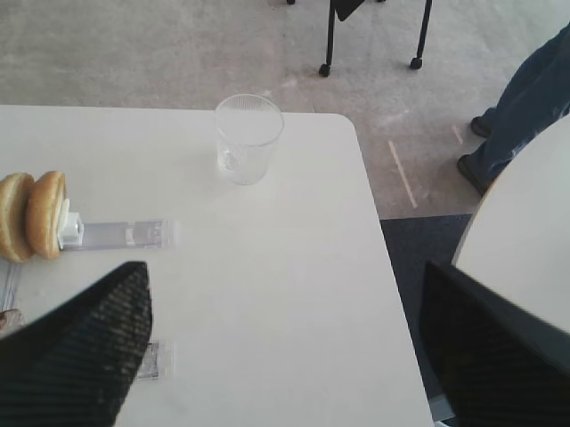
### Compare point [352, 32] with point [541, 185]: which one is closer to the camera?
Point [541, 185].

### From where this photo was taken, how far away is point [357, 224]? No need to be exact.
Approximately 60cm.

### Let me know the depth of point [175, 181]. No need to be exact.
Approximately 59cm.

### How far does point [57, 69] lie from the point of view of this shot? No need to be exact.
Approximately 174cm.

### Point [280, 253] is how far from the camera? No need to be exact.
Approximately 56cm.

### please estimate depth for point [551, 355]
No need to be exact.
Approximately 7cm.

